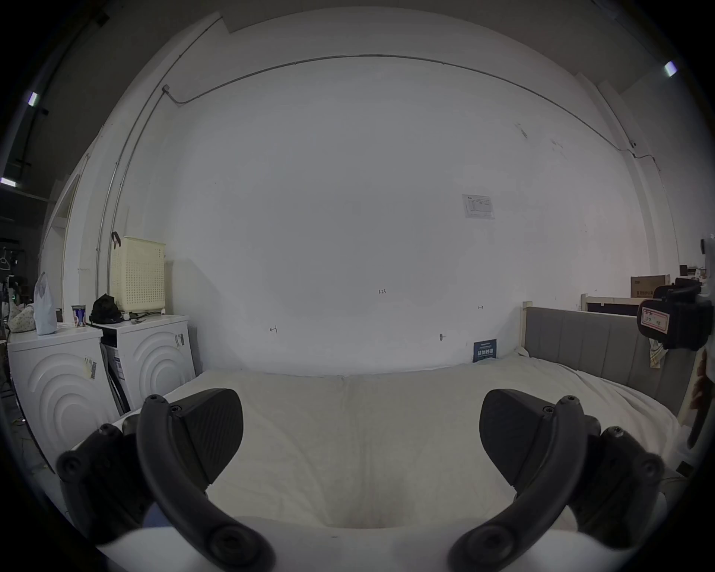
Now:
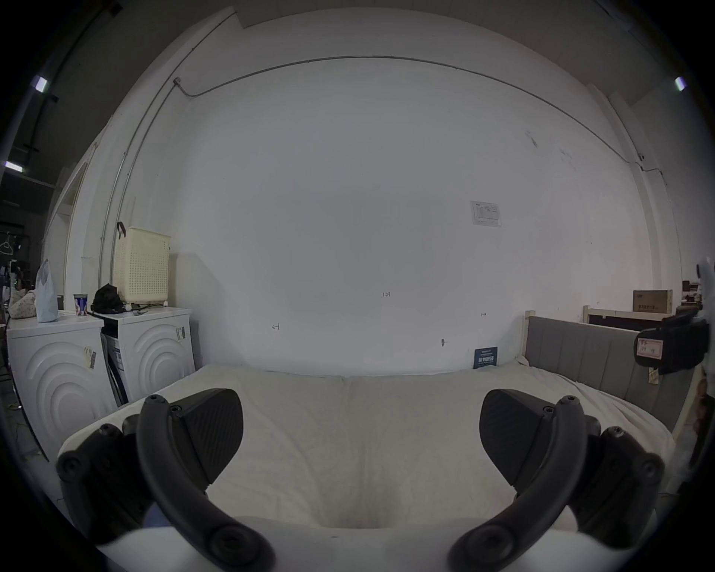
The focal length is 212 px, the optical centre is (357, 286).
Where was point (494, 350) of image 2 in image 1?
[493, 342]
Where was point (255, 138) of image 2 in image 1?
[245, 142]
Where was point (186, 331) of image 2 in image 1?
[184, 337]
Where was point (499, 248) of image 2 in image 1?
[493, 241]
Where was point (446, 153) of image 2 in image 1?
[436, 148]
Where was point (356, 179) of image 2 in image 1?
[346, 178]
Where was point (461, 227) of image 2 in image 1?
[453, 221]
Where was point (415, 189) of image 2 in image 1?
[406, 185]
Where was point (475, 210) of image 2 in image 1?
[467, 204]
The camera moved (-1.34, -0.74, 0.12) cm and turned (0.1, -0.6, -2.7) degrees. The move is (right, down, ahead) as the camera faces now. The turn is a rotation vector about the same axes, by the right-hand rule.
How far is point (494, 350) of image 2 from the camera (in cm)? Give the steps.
Same point in image 1: (493, 342)
Lens distortion: too large to triangulate
Depth by eye ≈ 114.1 cm
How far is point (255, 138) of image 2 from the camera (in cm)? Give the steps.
Same point in image 1: (245, 142)
Lens distortion: too large to triangulate
Depth by eye ≈ 120.4 cm
